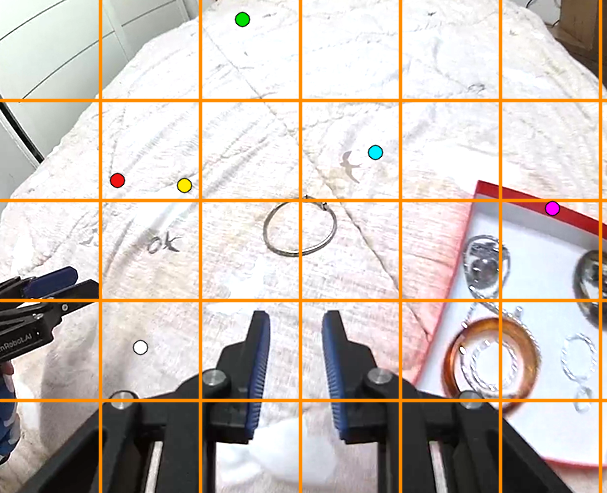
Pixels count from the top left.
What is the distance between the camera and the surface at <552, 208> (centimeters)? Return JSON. {"answer_cm": 20.5}
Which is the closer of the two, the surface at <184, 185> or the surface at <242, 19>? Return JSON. {"answer": "surface at <184, 185>"}
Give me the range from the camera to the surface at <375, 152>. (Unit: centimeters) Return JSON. {"answer_cm": 31.9}
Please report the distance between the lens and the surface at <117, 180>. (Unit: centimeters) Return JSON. {"answer_cm": 41.2}
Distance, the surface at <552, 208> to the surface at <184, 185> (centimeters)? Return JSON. {"answer_cm": 40.6}
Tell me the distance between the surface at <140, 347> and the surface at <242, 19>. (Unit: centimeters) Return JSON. {"answer_cm": 109.2}
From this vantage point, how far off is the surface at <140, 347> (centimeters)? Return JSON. {"answer_cm": 24.4}
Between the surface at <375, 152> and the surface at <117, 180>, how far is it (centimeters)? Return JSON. {"answer_cm": 38.8}
